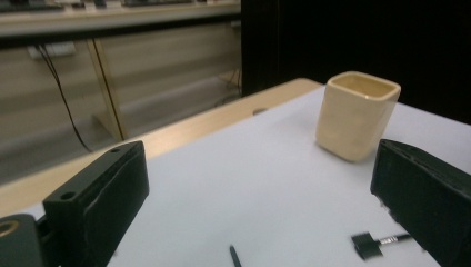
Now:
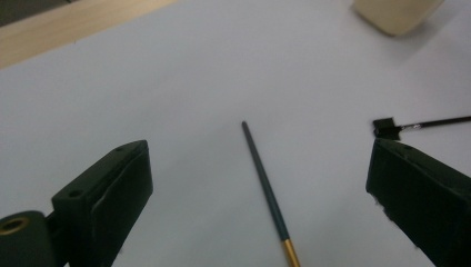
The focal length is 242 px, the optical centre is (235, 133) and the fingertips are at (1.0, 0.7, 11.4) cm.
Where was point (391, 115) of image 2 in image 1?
[366, 230]
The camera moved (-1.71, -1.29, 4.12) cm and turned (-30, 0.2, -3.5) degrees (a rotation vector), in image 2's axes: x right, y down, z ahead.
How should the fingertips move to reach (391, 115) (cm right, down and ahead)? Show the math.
Same point in image 1: (366, 230)
Lens distortion: small
Corrected for the turn = (366, 230) rotated by (30, -0.2, 3.5) degrees = (354, 106)
Parallax in x = 354 - 391 = -37 px
Pixels from centre = 354 - 235 = 119 px
Depth = (focal length * move right - pixels from centre * move ahead) / parallax = (242 * (-1.71) - 119 * 4.12) / (-37) = (-413.82 - 490.28) / (-37) = -904.1 / (-37) = 24.4 cm
Right of the camera ~ 15.9 cm
Down from the camera ~ -1.9 cm
Offset = (right, down, depth) - fingertips = (15.9, -1.9, 24.4) - (1.0, 0.7, 11.4) = (14.9, -2.6, 13.0) cm
Between the fingers? no
